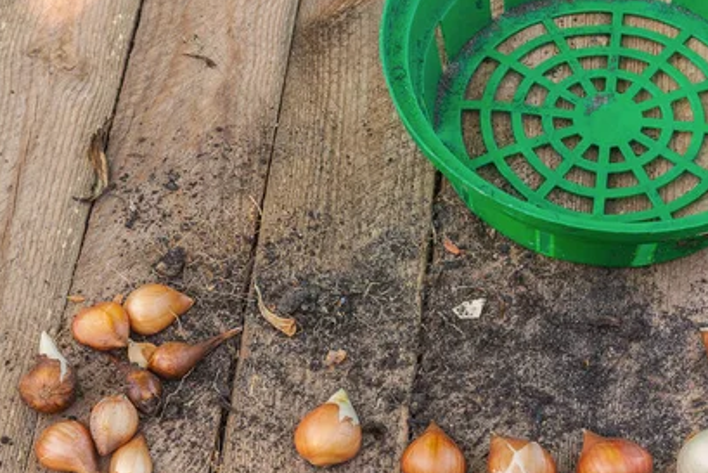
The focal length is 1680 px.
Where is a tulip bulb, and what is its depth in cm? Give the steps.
Location: (182, 356)
Opposite edges: (149, 368), (239, 331)
Size in the image = sqrt((239 - 149)**2 + (368 - 331)**2) = 97 px
Actual size ~ 5.2 cm
Distance = focal length * actual size / size in the image = 1680 * 5.2 / 97 = 90.1 cm
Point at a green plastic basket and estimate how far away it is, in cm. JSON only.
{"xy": [617, 64], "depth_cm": 98.7}
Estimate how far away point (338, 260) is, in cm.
93.8
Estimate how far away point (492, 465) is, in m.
0.858
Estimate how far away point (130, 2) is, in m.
1.031
